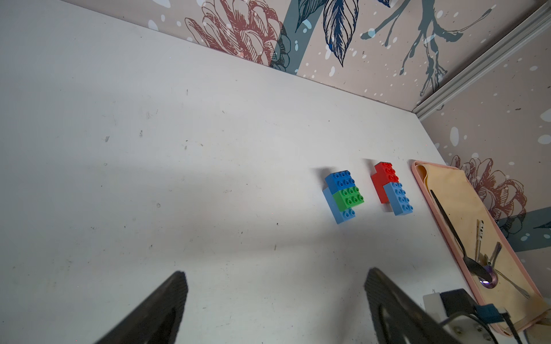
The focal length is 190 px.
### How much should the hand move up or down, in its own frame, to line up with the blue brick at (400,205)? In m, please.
down: 0.152 metres

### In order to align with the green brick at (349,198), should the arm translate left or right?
right

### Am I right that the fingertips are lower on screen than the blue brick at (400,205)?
yes

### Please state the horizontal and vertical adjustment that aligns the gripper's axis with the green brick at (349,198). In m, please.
right: 0.131 metres and down: 0.109 metres

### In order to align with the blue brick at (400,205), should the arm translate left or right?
right

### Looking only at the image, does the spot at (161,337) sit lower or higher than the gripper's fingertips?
lower

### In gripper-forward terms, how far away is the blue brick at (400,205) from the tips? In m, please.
approx. 0.254 metres

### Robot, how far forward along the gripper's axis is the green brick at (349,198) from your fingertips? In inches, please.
approx. 8.5 inches

